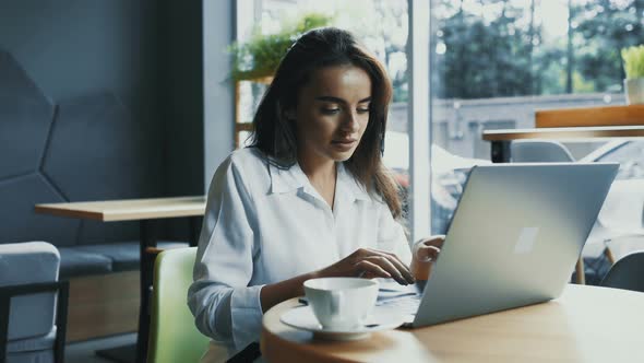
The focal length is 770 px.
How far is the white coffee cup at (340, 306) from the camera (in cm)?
99.2
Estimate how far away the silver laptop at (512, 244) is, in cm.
111.5
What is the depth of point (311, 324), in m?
1.06
